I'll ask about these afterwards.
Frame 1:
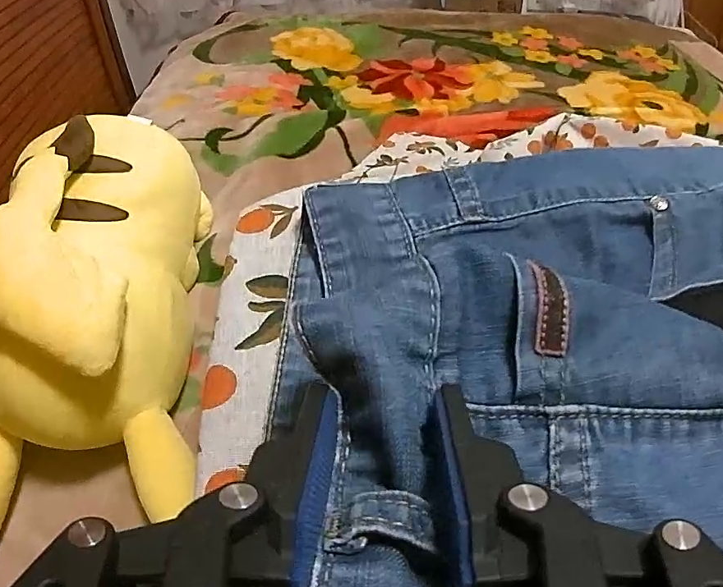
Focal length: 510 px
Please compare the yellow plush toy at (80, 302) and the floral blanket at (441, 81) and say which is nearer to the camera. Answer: The yellow plush toy is closest.
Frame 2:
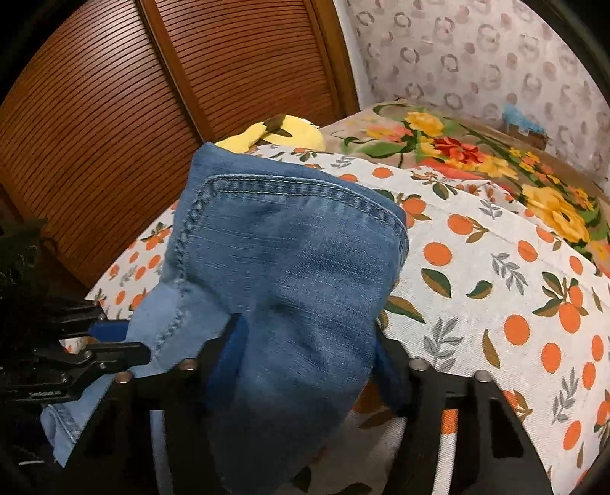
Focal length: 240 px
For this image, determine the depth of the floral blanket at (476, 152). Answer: I'd say 65.0 cm.
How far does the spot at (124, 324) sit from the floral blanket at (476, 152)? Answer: Roughly 105.6 cm in a straight line.
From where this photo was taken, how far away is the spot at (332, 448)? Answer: Close to 9.6 cm.
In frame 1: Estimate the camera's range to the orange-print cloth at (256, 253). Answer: Maybe 24.1 cm.
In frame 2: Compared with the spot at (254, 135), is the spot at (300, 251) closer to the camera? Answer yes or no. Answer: Yes.
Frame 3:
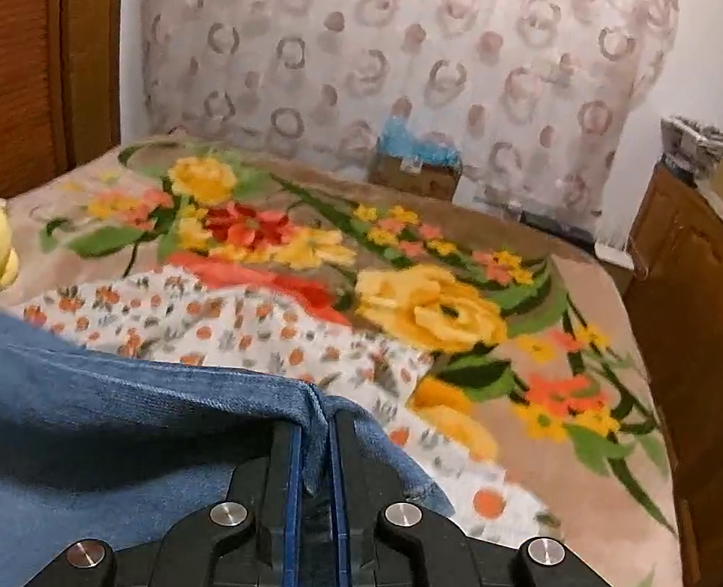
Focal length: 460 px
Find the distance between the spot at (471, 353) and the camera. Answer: I'd estimate 79.3 cm.
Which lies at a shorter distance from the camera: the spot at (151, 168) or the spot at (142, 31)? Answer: I'd say the spot at (151, 168).
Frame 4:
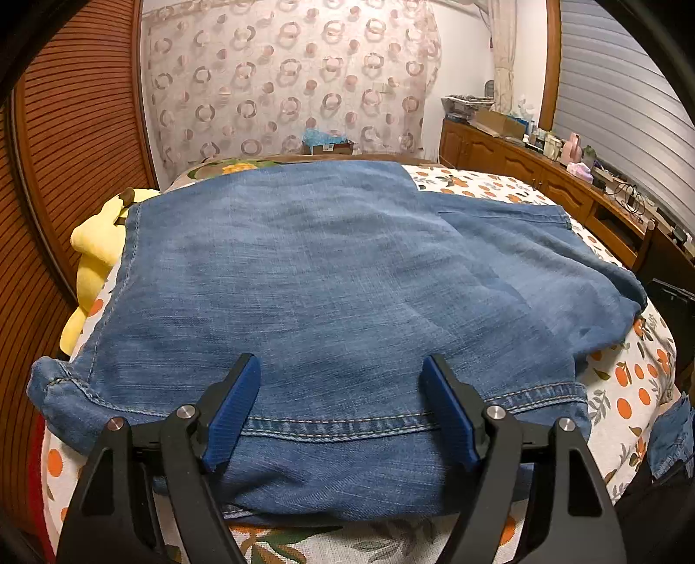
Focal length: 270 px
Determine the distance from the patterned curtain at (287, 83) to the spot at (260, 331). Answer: They're about 204.0 cm apart.
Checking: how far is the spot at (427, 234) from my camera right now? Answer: Around 16.7 cm.
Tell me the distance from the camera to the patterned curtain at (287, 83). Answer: Depth: 145.6 cm.
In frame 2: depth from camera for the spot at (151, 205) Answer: That's 67.3 cm.
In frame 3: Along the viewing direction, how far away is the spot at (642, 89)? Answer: Depth: 148.3 cm.
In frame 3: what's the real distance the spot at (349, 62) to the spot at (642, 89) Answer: Roughly 118.7 cm in a straight line.
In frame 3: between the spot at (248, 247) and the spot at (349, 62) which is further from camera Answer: The spot at (349, 62), it's more distant.
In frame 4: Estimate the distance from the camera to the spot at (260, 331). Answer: The depth is 11.5 cm.
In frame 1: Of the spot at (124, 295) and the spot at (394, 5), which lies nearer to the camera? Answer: The spot at (124, 295) is nearer.
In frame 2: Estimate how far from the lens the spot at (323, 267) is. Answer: Roughly 10.5 cm.
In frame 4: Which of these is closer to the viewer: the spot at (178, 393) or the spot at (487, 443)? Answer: Closer: the spot at (487, 443)
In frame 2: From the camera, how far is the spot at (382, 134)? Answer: Roughly 77.3 cm from the viewpoint.
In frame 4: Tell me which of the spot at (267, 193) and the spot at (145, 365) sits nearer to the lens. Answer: The spot at (145, 365), I think.
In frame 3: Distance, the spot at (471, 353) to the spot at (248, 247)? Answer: Just about 49.5 cm.
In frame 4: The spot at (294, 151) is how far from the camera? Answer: Its depth is about 181.9 cm.
